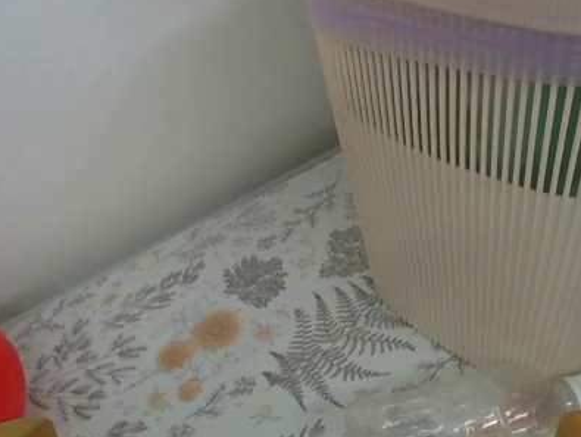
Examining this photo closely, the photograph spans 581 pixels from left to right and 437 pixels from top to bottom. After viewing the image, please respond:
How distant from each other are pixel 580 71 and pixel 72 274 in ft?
1.739

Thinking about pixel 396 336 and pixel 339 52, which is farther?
pixel 396 336

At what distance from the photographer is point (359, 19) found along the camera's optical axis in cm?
27.6

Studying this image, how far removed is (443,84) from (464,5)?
0.151ft

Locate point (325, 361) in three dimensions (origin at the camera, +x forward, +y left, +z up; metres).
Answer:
(0.452, -0.028, -0.112)

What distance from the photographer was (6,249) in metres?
0.557

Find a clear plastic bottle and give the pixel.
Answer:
[462, 423]

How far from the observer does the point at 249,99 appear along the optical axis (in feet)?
1.973

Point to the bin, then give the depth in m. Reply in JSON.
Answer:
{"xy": [537, 169], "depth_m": 0.263}

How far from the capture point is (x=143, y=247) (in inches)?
24.91

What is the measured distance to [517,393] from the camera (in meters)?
0.386

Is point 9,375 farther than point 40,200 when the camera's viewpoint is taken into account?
No

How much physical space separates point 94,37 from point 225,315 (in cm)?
26.1

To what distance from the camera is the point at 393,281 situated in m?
0.436

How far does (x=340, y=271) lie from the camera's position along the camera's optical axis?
516mm

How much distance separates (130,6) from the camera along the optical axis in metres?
0.489

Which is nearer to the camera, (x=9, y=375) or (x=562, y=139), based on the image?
(x=562, y=139)

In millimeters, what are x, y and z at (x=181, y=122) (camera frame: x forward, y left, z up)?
(575, 108, 94)

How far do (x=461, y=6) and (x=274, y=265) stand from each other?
0.344 metres
